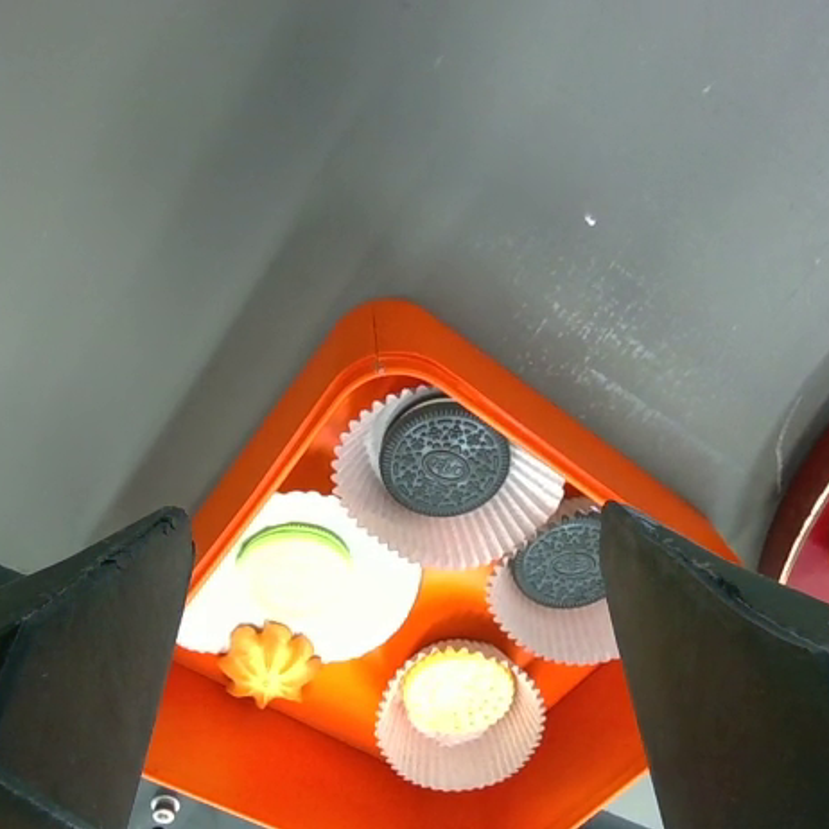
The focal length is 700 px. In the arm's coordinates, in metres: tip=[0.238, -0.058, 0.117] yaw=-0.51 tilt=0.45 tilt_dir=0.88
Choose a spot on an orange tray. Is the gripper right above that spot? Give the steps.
Orange tray: pixel (300, 770)
Going straight down, the gripper lands at: (371, 378)
Gap right in the image: about -0.034 m
Gap up in the image: about -0.171 m
Image right, in the arm's axes = (cos(yaw), sin(yaw)) = (cos(-0.51), sin(-0.51)) = (0.873, -0.488)
Image up, in the arm's axes = (-sin(yaw), cos(yaw)) = (0.488, 0.873)
Move = gap right * image right + gap up * image up = -0.034 * (0.873, -0.488) + (-0.171) * (0.488, 0.873) = (-0.113, -0.133) m
Goal = tip + move = (0.238, -0.058) + (-0.113, -0.133) = (0.125, -0.191) m
Distance to move = sqrt((-0.113)^2 + (-0.133)^2) = 0.175 m
Lined up (within 0.02 m)? 0.175 >= 0.02, so no
